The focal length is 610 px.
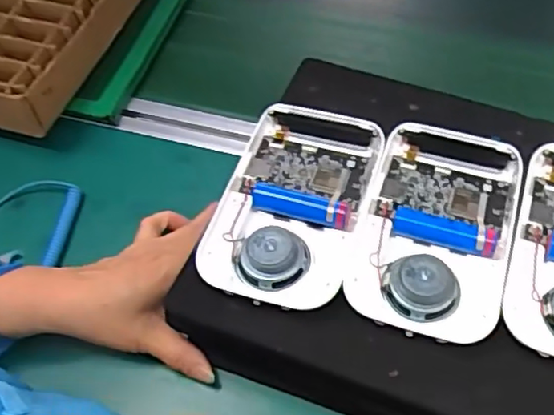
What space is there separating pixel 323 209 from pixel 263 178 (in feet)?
0.179

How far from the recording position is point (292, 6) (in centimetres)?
64.7

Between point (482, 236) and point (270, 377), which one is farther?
point (270, 377)

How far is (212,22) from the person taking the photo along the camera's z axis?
64.5 cm

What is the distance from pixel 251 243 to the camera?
383 millimetres

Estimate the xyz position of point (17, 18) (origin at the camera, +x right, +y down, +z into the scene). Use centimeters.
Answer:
(-23.7, -17.3, 56.9)

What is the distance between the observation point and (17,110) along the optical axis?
21.06 inches

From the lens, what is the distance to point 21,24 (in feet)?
1.853

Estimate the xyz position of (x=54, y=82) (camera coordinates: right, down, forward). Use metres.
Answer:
(-0.195, -0.110, 0.542)

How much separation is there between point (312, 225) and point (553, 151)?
177 millimetres

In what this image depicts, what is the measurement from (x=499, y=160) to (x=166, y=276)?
0.827ft

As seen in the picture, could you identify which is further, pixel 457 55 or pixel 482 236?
pixel 457 55

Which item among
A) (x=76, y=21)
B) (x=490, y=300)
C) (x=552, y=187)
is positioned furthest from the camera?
(x=76, y=21)

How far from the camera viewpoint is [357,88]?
0.481 m

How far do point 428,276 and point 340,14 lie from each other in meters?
0.366

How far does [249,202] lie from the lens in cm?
41.8

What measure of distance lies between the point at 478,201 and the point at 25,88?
377 mm

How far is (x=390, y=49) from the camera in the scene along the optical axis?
0.600m

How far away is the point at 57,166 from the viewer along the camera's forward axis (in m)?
0.560

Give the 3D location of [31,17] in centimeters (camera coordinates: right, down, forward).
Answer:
(-22.6, -17.5, 57.2)

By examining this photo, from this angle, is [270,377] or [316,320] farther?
[270,377]

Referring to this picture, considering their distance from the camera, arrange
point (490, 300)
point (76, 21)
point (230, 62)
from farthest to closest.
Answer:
1. point (230, 62)
2. point (76, 21)
3. point (490, 300)

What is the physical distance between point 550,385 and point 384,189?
0.160 metres
